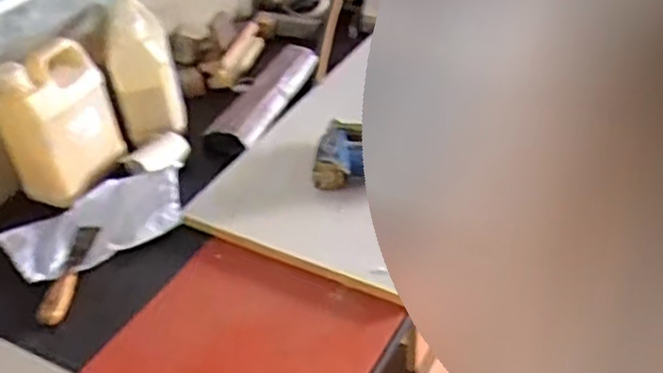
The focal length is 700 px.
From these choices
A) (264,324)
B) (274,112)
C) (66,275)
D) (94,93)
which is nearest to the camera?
(264,324)

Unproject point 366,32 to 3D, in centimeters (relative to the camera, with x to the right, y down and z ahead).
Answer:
(7.7, -33.3, 151.7)

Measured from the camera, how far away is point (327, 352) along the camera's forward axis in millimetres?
853

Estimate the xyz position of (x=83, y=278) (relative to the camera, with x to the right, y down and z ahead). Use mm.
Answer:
(-344, 127, 997)

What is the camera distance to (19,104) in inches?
39.72

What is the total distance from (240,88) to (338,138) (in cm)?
39.6

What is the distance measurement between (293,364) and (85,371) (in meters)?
0.244

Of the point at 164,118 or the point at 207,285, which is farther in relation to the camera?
the point at 164,118

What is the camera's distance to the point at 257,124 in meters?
1.233

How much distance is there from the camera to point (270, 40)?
1576 millimetres

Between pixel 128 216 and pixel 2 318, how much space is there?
0.206m

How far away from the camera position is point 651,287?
2.742 feet

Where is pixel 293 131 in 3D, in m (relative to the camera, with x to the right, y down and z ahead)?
(-0.067, -0.098, 1.252)

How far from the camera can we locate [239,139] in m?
1.209

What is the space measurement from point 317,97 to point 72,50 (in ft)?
1.447

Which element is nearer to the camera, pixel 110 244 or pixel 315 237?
pixel 110 244

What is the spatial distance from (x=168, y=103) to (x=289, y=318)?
474mm

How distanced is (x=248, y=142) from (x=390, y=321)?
464mm

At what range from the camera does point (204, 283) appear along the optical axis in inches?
37.21

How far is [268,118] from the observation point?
1250 mm

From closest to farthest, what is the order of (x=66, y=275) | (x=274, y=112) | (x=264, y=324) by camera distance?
(x=264, y=324), (x=66, y=275), (x=274, y=112)

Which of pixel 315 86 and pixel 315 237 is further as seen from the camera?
pixel 315 86

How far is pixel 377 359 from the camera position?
844 millimetres
